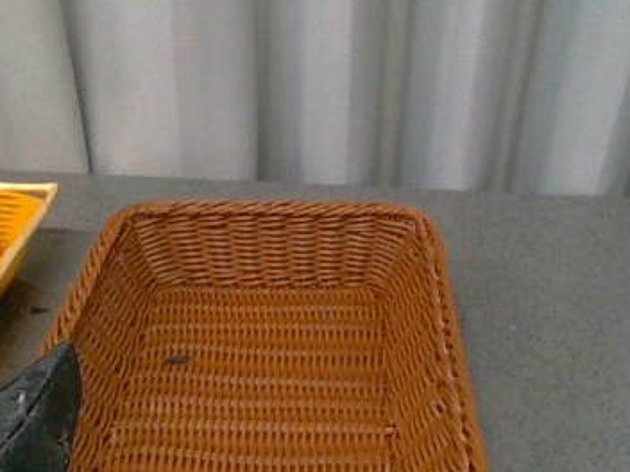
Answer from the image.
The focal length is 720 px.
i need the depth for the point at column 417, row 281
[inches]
19.4 inches
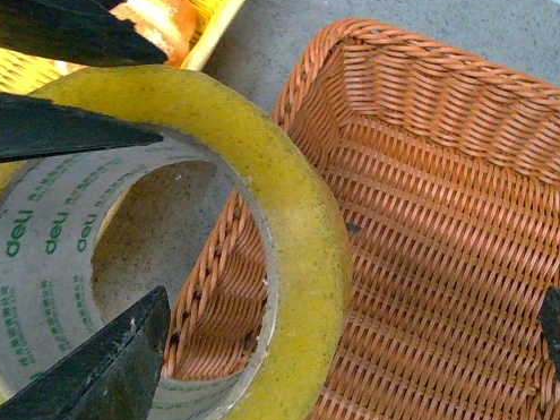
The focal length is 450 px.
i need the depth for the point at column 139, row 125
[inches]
4.3 inches
